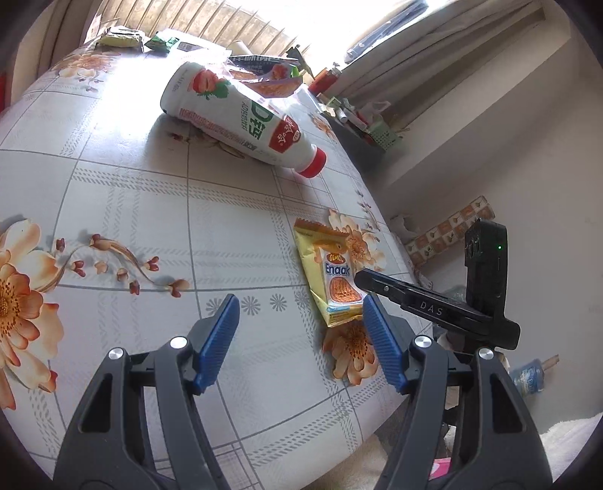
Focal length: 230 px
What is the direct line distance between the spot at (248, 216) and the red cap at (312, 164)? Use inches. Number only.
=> 4.2
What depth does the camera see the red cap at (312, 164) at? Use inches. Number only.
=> 10.1
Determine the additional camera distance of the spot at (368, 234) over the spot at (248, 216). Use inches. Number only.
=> 5.3
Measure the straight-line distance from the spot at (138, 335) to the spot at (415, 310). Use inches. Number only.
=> 7.6
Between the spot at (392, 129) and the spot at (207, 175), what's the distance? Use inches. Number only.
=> 50.0
